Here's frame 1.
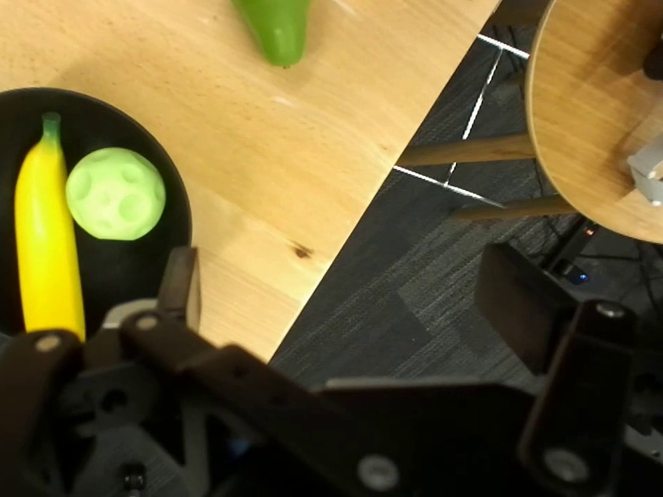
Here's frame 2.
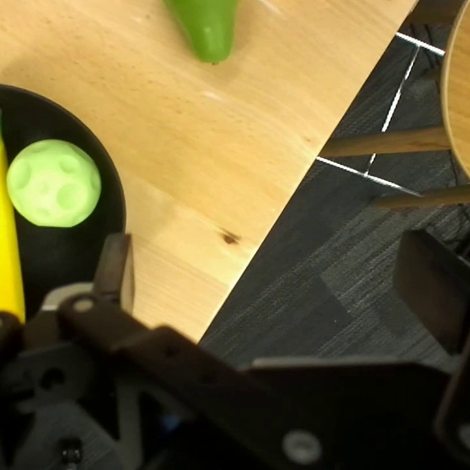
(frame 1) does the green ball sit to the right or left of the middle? left
